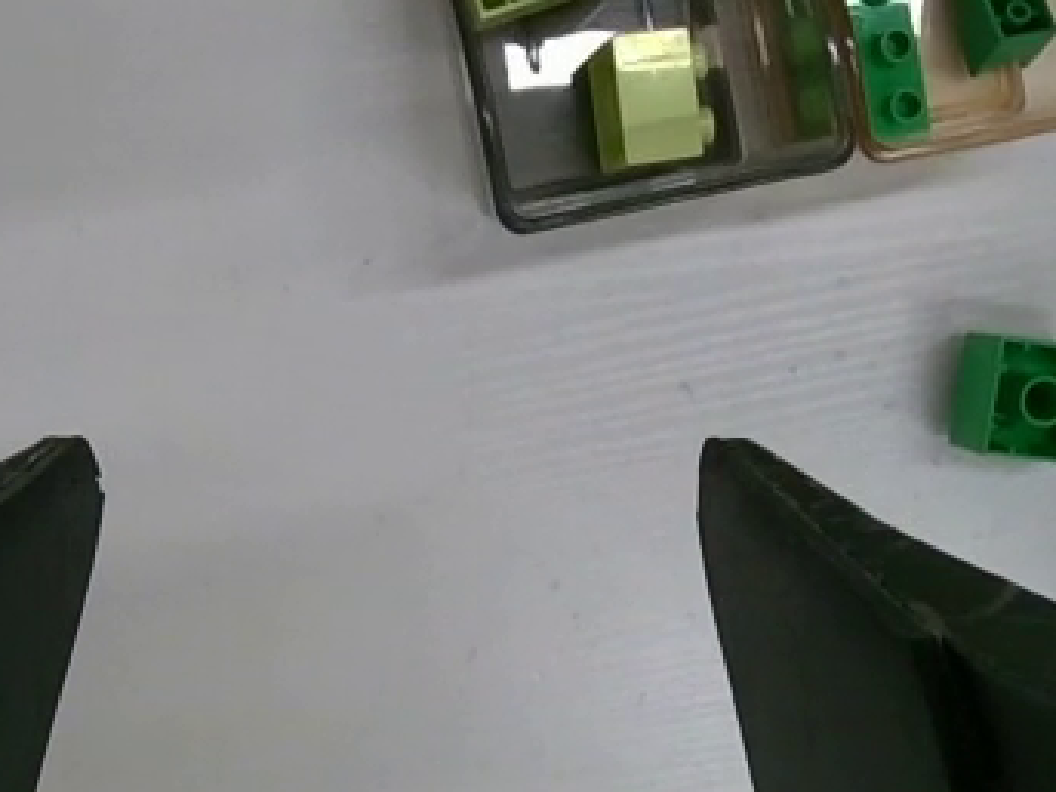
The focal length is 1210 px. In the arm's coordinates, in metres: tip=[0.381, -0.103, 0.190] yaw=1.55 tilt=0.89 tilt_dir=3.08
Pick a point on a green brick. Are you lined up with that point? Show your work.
Green brick: pixel (1026, 392)
Where the gripper would land if it went straight down: (383, 391)
Gap right in the image ≈ 0.171 m
Gap up in the image ≈ -0.001 m
Image right, in the arm's axes = (cos(yaw), sin(yaw)) = (cos(1.55), sin(1.55)) = (0.021, 1.000)
Image up, in the arm's axes = (-sin(yaw), cos(yaw)) = (-1.000, 0.021)
Move = gap right × image right + gap up × image up = 0.171 × (0.021, 1.000) + (-0.001) × (-1.000, 0.021) = (0.005, 0.171) m
Goal = tip + move = (0.381, -0.103) + (0.005, 0.171) = (0.386, 0.068) m
Length of the move = √(0.005² + 0.171²) = 0.171 m
Lined up (within 0.02 m)? 0.171 ≥ 0.02, so no
